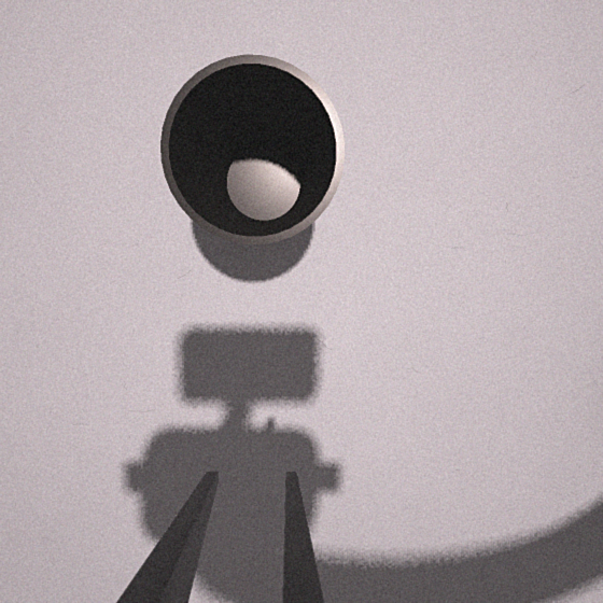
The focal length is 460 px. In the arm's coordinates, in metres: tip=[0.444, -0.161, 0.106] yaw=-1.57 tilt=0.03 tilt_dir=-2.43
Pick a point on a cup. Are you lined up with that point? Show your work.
Cup: at (252, 149)
Going straight down, the gripper lands at: (268, 351)
Error right in the image ≈ -0.010 m
Error up in the image ≈ 0.118 m
Image right, in the arm's axes = (cos(yaw), sin(yaw)) = (cos(-1.57), sin(-1.57)) = (0.001, -1.000)
Image up, in the arm's axes = (-sin(yaw), cos(yaw)) = (1.000, 0.001)
Move = error right · image right + error up · image up = -0.010 · (0.001, -1.000) + 0.118 · (1.000, 0.001) = (0.118, 0.010) m
New position = tip + move = (0.444, -0.161) + (0.118, 0.010) = (0.562, -0.151) m
Length of the move = √(0.118² + 0.010²) = 0.118 m
Lined up (within 0.02 m)? 0.118 ≥ 0.02, so no
